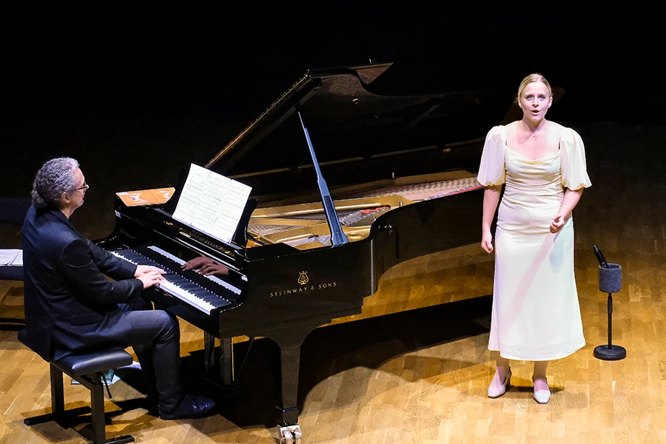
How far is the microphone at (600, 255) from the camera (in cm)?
1008.6
